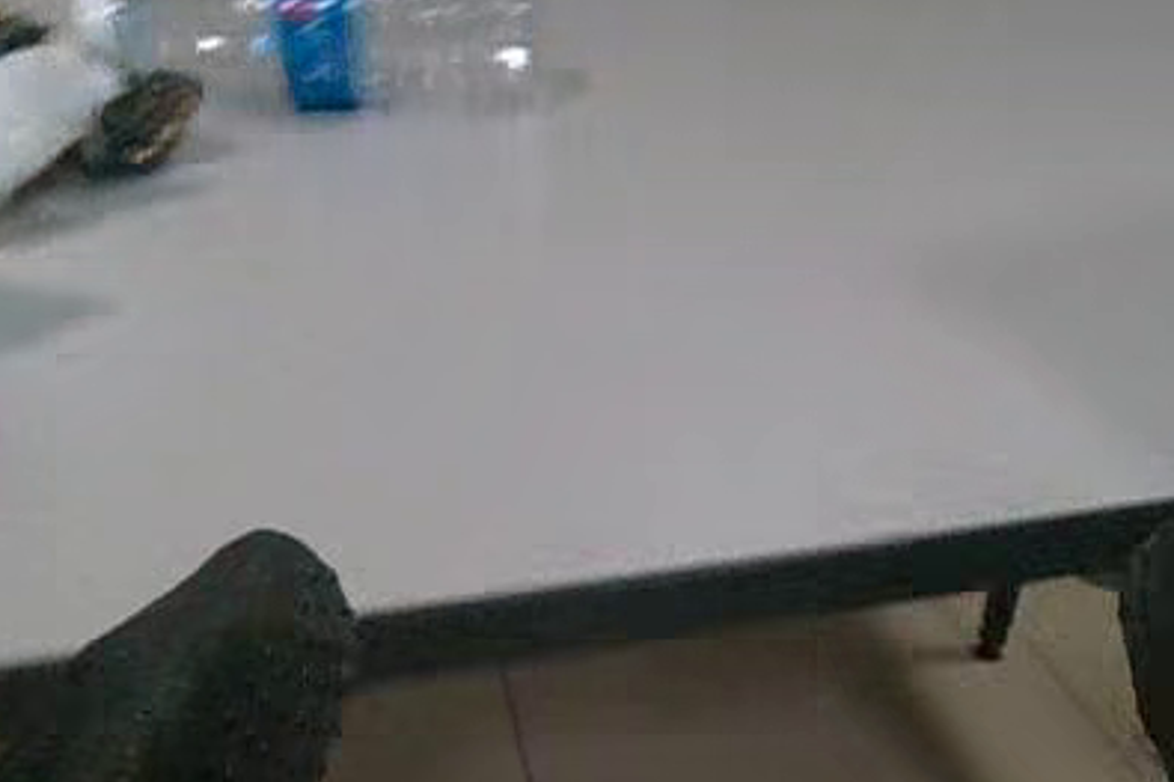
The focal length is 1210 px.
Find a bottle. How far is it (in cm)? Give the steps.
Location: (384, 28)
Endpoints: (88, 42), (530, 25)
Apparent size = √((530 − 88)² + (42 − 25)²) = 442 px
Physical size ≈ 14.4 cm
Depth = focal length × physical size ÷ apparent size = 1210 × 14.4 ÷ 442 = 39.4 cm
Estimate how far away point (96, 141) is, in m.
0.350
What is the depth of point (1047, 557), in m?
0.237
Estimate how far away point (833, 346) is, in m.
0.287
